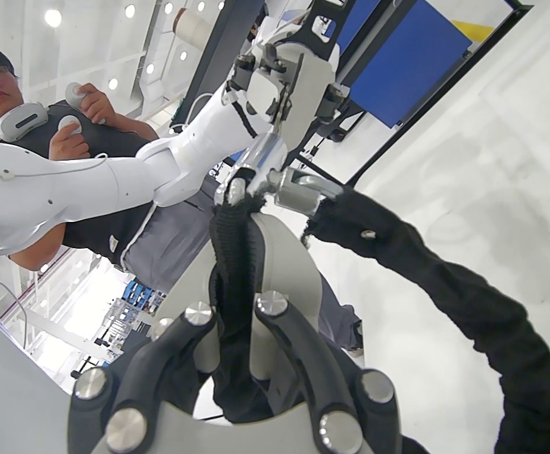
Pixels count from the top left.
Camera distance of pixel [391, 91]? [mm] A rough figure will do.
1778 mm
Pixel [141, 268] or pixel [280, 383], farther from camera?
Pixel [141, 268]
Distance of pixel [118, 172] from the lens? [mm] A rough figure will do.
382 mm
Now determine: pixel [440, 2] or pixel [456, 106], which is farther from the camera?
Pixel [440, 2]
